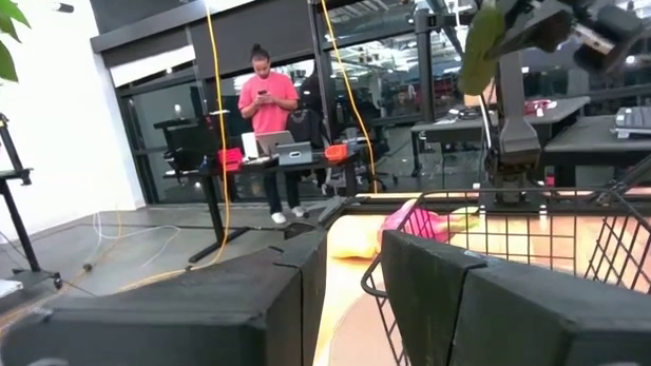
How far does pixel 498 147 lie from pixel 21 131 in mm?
4622

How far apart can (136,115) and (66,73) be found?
83.6 centimetres

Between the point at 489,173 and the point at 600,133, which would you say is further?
the point at 600,133

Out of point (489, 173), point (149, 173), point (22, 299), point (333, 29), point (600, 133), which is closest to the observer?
point (489, 173)

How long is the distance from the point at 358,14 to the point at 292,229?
3202mm

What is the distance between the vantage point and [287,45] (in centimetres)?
343.2

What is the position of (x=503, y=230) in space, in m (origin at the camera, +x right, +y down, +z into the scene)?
(0.348, 0.093, 0.662)

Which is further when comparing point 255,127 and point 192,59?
point 192,59

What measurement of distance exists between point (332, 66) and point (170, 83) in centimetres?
205.6

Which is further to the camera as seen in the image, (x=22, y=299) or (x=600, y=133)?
(x=22, y=299)

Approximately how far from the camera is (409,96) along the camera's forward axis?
3.419m

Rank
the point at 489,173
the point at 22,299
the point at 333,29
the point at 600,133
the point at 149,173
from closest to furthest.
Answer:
the point at 489,173 < the point at 600,133 < the point at 22,299 < the point at 333,29 < the point at 149,173

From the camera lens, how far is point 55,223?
3855 millimetres

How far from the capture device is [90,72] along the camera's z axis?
4.207 metres

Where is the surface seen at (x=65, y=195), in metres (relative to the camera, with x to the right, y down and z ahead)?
(-3.049, 0.149, 3.962)

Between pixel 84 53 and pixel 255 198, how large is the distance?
2.816m

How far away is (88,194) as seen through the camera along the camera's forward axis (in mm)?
4168

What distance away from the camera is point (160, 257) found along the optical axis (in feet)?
9.819

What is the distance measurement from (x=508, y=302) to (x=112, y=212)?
5.353 metres

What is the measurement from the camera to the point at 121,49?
165.98 inches

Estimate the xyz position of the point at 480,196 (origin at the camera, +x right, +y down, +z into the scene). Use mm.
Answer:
(357, 32, 783)

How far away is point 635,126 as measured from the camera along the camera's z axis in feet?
2.884

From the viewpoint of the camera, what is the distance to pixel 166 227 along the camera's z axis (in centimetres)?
385.7
